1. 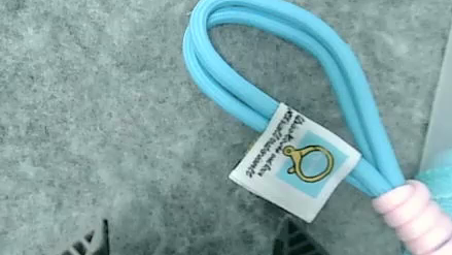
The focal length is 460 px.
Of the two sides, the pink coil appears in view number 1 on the right.
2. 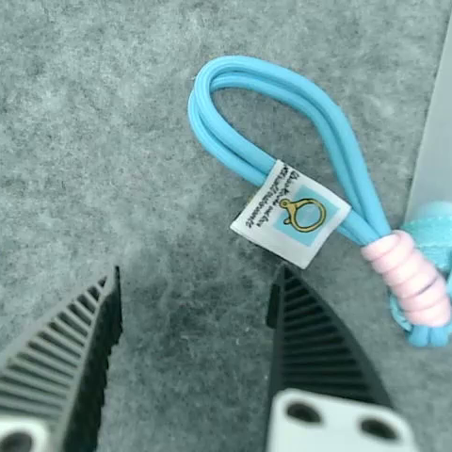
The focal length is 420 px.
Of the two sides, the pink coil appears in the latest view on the right.
